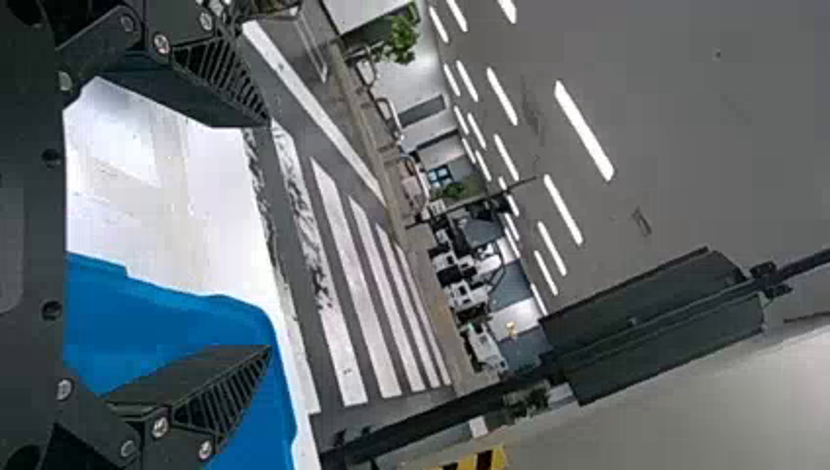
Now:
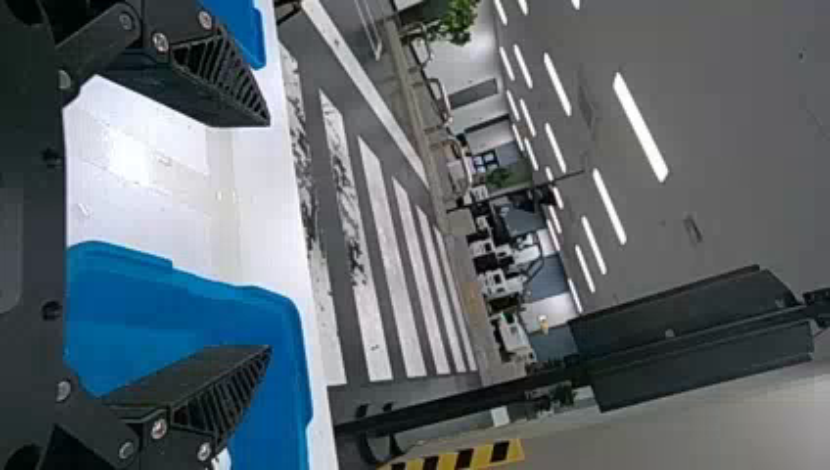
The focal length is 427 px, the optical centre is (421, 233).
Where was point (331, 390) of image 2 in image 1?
[309, 416]
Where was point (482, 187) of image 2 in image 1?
[439, 201]
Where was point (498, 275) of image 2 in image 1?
[462, 286]
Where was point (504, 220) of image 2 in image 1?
[463, 232]
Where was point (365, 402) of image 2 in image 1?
[342, 428]
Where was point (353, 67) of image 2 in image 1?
[300, 90]
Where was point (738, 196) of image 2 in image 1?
[680, 188]
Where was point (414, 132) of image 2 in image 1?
[366, 151]
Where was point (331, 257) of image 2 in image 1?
[294, 282]
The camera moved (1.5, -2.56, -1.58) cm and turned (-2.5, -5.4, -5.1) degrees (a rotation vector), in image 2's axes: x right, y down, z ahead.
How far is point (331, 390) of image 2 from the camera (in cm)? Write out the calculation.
Same point in image 1: (309, 416)
Lens distortion: small
Without the rotation = (309, 416) rotated by (2.5, 5.4, 5.1) degrees = (338, 382)
Parallax in y = 382 − 390 = -8 px, too small to triangulate
Estimated depth ≈ 213.1 cm
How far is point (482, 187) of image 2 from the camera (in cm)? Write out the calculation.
Same point in image 1: (439, 201)
Lens distortion: small
Without the rotation = (439, 201) rotated by (2.5, 5.4, 5.1) degrees = (483, 185)
Parallax in y = 185 − 187 = -2 px, too small to triangulate
Estimated depth ≈ 811.5 cm
